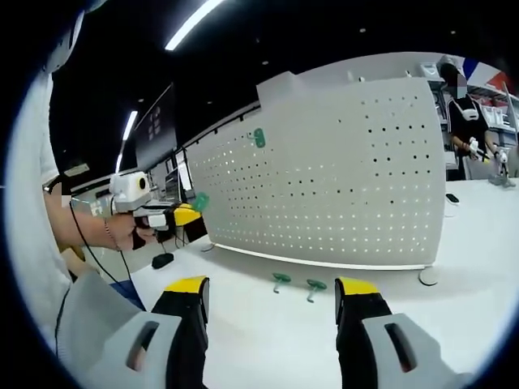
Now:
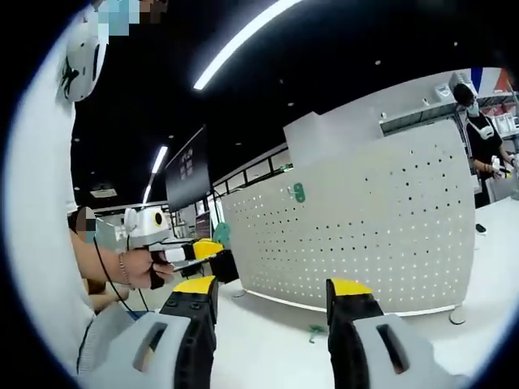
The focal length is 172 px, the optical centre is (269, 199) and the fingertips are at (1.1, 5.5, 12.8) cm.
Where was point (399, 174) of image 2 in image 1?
[367, 124]
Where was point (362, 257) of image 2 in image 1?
[325, 204]
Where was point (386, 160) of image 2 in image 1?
[354, 107]
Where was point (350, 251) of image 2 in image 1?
[315, 199]
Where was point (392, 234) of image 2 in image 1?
[358, 183]
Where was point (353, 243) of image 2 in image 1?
[319, 191]
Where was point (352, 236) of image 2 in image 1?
[317, 184]
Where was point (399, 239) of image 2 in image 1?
[365, 188]
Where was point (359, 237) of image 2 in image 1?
[325, 185]
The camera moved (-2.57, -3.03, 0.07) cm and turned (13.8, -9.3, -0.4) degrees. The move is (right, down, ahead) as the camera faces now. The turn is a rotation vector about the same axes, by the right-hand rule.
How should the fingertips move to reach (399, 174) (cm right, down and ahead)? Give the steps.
Same point in image 1: (367, 124)
Lens distortion: too large to triangulate
Depth: about 23.8 cm
Right of the camera: about 23.0 cm
Down from the camera: about -4.4 cm
From the fingertips = (right, down, depth) - fingertips = (23.0, -4.4, 23.8) - (1.1, 5.5, 12.8) = (21.9, -9.9, 11.0) cm
Between the fingers? no
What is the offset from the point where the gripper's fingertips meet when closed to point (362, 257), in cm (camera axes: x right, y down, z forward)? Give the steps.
Same point in image 1: (325, 204)
Lens distortion: too large to triangulate
Depth: about 29.8 cm
Right of the camera: about 18.7 cm
Down from the camera: about 11.7 cm
From the fingertips = (right, down, depth) - fingertips = (18.7, 11.7, 29.8) - (1.1, 5.5, 12.8) = (17.6, 6.2, 17.0) cm
Between the fingers? no
